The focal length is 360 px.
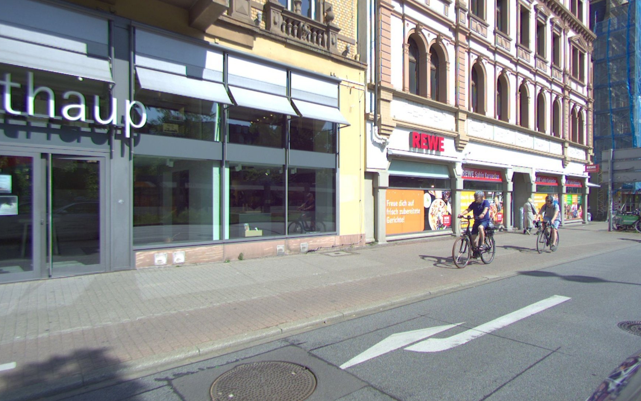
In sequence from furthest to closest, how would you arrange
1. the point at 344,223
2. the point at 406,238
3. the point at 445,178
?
the point at 445,178
the point at 406,238
the point at 344,223

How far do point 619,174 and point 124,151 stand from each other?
23155 mm

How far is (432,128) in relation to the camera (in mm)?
13520

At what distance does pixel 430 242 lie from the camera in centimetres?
1248

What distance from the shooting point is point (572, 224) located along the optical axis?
23.2 metres

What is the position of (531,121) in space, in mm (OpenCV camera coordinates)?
(11258, -4012, 19195)

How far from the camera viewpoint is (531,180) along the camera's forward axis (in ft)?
64.5

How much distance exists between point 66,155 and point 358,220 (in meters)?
7.57

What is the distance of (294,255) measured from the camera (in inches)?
362

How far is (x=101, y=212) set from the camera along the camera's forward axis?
22.7 ft

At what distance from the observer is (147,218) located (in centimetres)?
1179

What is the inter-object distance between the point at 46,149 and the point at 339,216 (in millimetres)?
6928

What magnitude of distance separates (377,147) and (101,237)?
26.6 feet

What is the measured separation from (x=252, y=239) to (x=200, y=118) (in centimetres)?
313

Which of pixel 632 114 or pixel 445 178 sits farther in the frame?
pixel 632 114

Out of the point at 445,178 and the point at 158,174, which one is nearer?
the point at 158,174

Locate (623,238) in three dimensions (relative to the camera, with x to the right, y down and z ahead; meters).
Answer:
(13.15, 1.59, 15.64)

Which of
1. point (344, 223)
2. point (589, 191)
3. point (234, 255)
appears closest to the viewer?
point (234, 255)

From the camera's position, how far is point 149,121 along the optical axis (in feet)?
27.6

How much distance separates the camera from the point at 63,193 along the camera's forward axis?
1227 cm

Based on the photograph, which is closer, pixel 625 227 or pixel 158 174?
pixel 158 174

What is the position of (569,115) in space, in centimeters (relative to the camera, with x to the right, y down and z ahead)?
(1548, -510, 2238)

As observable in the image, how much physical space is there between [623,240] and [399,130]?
35.5 feet
